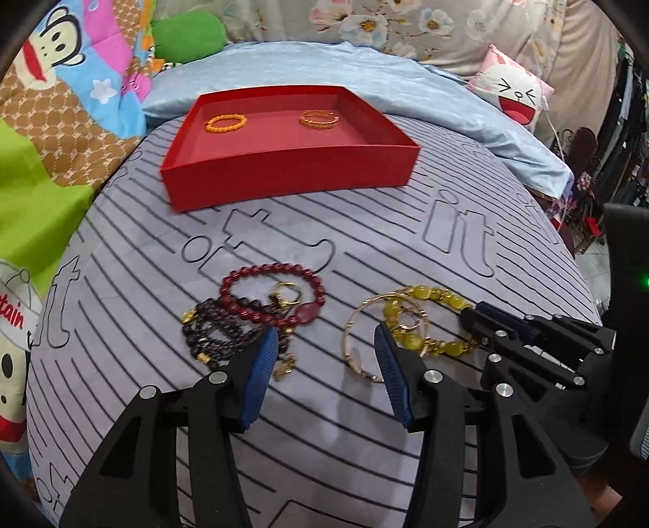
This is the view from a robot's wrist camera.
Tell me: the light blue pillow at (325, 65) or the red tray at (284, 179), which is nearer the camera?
the red tray
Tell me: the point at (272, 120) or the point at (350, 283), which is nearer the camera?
the point at (350, 283)
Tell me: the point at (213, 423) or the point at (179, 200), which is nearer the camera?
the point at (213, 423)
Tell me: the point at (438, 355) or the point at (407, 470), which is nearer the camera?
the point at (407, 470)
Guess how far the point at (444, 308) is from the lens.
17.3 cm
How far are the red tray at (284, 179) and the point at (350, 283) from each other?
10.7 cm
